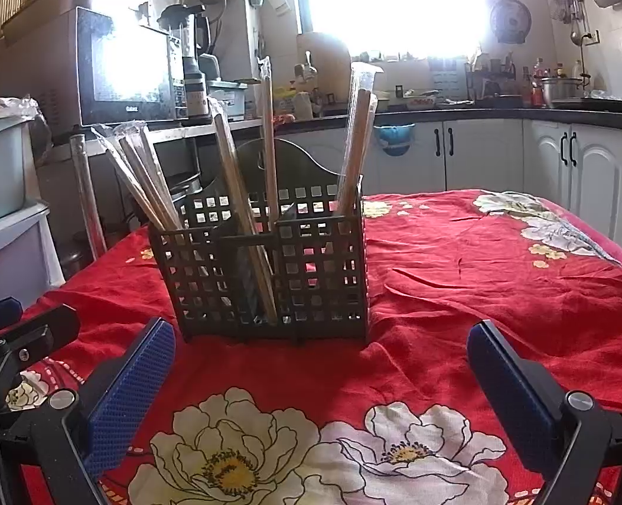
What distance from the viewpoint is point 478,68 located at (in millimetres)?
1741

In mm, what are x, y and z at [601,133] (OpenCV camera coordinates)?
(923, -358, 828)

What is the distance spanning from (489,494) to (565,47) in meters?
2.374

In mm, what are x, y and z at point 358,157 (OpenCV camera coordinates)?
(34, -67, 249)

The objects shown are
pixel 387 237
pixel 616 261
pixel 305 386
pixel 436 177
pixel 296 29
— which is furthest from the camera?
pixel 296 29

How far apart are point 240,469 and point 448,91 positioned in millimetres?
2185

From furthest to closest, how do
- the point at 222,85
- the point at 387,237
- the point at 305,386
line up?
the point at 222,85
the point at 387,237
the point at 305,386

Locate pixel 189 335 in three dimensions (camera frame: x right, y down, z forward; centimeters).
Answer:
(-11.1, 7.7, 31.4)

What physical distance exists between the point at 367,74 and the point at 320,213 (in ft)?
0.435

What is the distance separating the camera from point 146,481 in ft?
0.536

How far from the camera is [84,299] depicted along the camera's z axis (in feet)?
1.227

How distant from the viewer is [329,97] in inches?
78.35

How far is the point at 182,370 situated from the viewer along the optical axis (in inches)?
10.49

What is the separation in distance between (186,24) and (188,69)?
0.171 metres

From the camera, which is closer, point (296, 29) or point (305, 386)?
point (305, 386)

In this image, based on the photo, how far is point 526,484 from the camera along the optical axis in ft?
0.429

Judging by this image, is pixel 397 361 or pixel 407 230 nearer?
pixel 397 361

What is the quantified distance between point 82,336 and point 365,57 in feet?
7.046

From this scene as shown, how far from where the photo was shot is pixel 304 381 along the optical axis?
24.4 centimetres

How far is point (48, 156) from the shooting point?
1.718 ft

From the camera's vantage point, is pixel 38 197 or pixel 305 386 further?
pixel 38 197

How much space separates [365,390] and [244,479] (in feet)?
0.329

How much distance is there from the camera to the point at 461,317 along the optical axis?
0.261 metres
